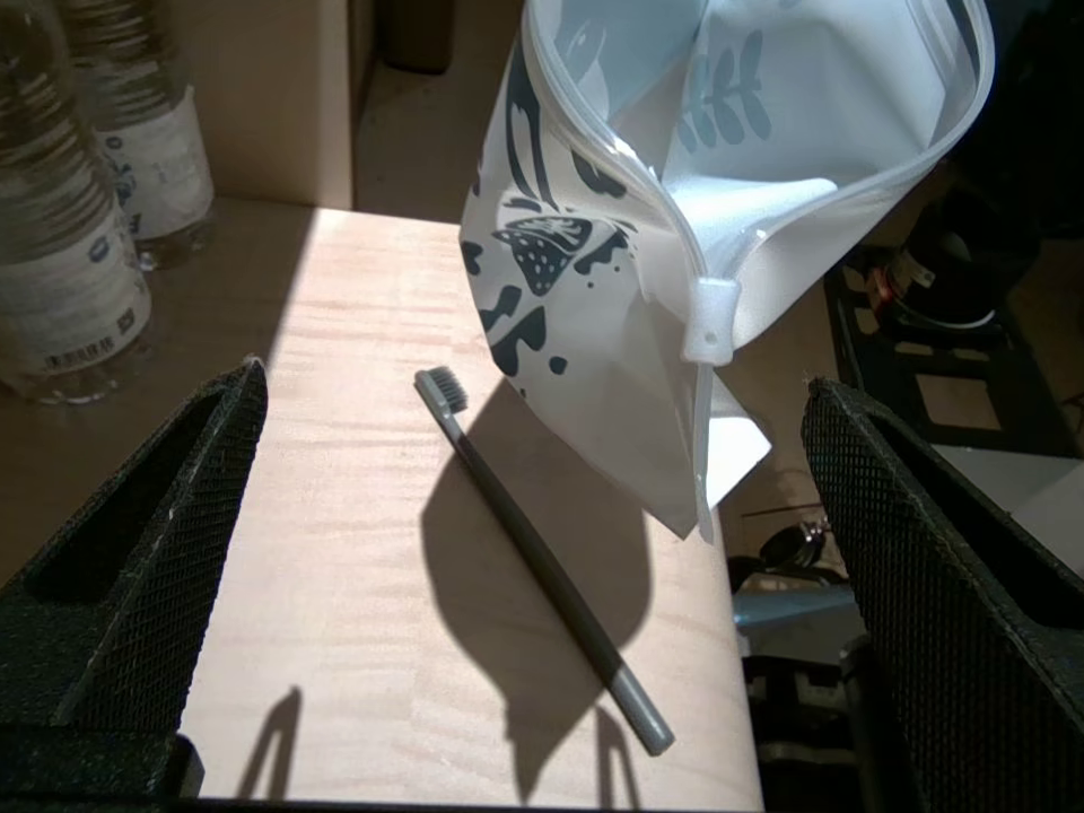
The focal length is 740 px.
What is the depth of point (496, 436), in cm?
31.4
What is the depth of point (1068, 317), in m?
1.533
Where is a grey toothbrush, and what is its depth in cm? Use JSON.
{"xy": [438, 385], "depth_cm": 32.2}
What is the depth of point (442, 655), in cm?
25.8
